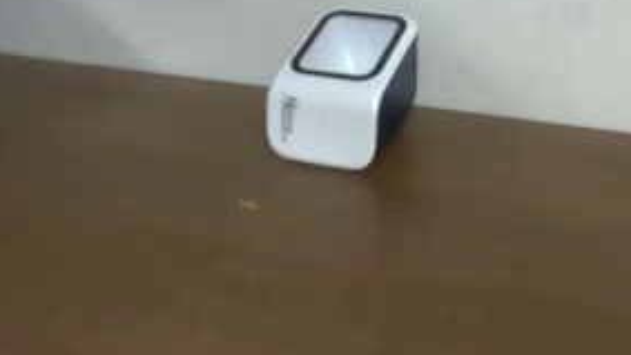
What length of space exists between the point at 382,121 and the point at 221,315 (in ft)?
0.668

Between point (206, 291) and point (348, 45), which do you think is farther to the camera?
point (348, 45)

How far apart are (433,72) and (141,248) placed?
0.973 feet

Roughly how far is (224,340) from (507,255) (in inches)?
6.87

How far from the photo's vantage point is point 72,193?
54.9 cm

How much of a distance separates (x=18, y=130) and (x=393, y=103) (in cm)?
31.9

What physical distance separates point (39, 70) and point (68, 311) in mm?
436

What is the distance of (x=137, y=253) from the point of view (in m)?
0.473

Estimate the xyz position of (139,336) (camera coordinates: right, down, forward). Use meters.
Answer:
(-0.090, 0.083, 0.400)

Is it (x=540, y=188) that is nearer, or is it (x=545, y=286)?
(x=545, y=286)

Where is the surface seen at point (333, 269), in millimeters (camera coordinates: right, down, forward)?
(12, 55, 439)

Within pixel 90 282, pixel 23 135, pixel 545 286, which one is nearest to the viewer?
pixel 545 286

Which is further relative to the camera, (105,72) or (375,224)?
(105,72)

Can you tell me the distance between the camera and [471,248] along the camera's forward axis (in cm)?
44.7

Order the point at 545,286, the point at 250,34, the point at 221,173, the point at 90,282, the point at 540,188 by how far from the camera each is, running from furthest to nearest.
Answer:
the point at 250,34 → the point at 221,173 → the point at 540,188 → the point at 90,282 → the point at 545,286

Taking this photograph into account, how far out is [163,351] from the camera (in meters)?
0.387

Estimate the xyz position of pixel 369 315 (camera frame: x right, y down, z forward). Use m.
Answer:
(0.030, 0.076, 0.397)

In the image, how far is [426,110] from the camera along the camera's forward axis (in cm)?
64.6

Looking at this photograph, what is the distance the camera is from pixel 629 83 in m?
0.560

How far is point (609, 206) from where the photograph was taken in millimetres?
478

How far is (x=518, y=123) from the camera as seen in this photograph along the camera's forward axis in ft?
2.001

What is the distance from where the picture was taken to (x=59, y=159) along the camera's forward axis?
1.969 ft

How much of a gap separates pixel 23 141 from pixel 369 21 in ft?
0.969
